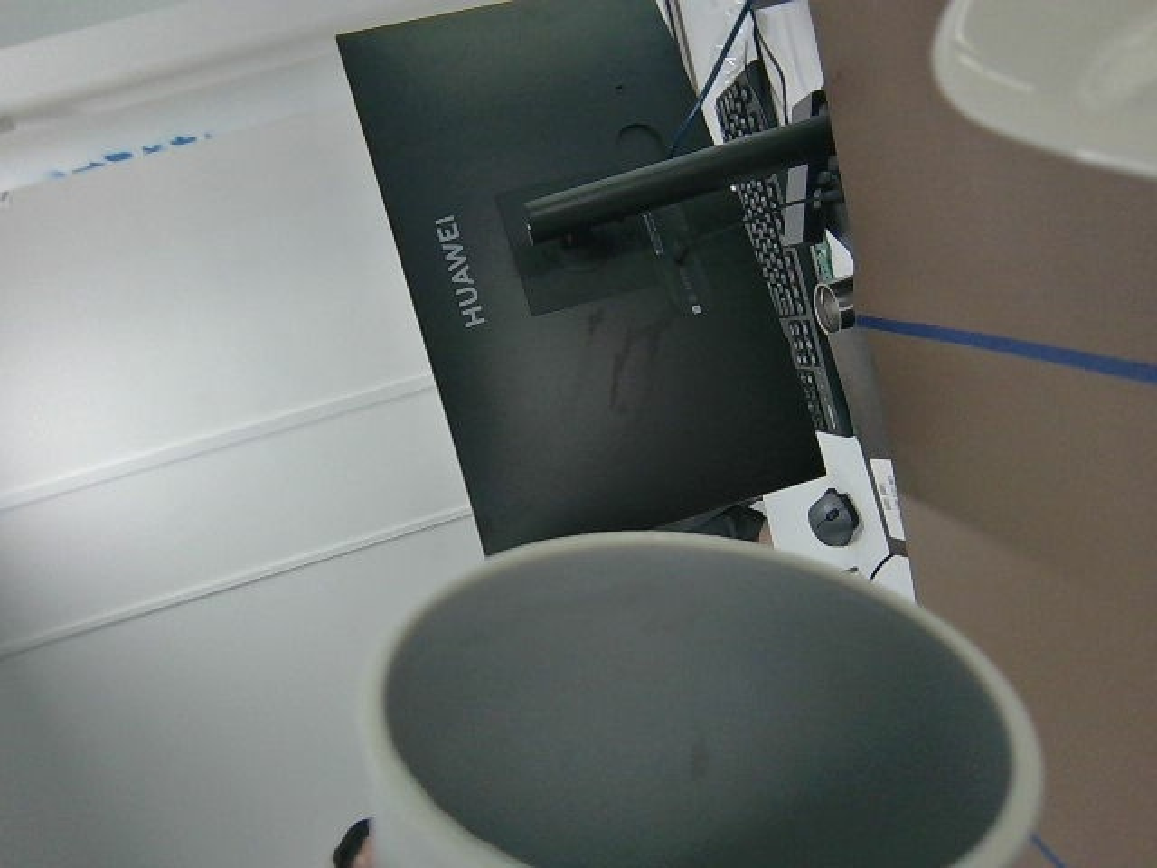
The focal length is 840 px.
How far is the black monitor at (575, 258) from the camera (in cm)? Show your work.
Actual size ≈ 31.1 cm
Endpoints: (415, 305), (738, 211)
Apparent size = √((738 − 415)² + (305 − 211)²) = 336 px
Distance from the camera = focal length × actual size ÷ apparent size = 840 × 31.1 ÷ 336 = 77.8 cm
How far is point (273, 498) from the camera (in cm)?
252.1
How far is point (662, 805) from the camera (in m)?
0.156
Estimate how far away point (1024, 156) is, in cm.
44.2
